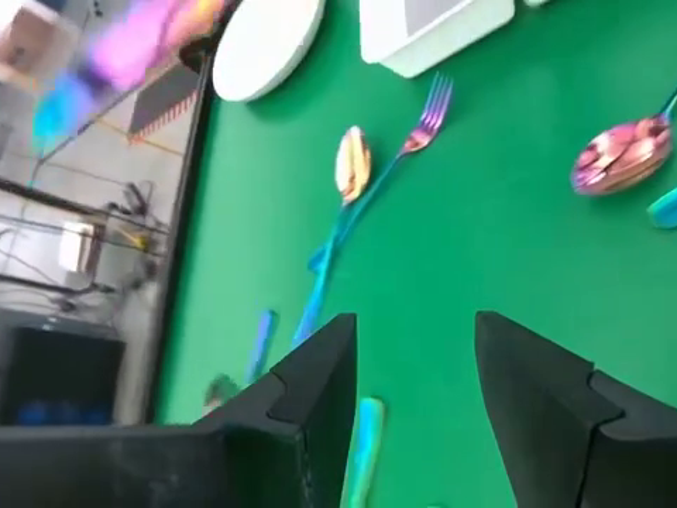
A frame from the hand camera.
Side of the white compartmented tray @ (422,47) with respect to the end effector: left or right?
right

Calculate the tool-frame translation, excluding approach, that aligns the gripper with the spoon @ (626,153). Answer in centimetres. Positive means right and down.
[+13.6, -2.3]

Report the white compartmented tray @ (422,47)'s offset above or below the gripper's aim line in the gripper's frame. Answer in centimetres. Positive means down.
-9.2

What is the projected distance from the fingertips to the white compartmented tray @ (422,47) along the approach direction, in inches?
12.7

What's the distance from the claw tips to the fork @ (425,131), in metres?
0.308

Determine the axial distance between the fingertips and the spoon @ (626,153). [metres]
0.173

